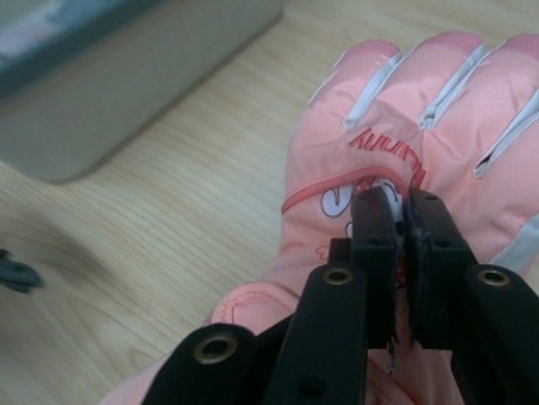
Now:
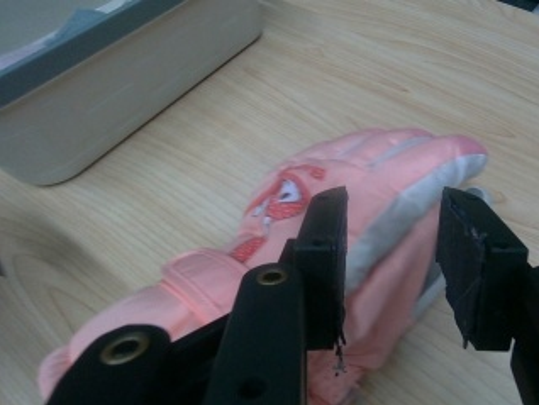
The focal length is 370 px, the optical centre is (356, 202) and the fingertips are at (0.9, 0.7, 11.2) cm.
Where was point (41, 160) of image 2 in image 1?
[53, 155]
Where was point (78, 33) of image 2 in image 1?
[85, 11]
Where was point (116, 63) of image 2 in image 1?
[134, 47]
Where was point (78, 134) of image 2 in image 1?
[93, 126]
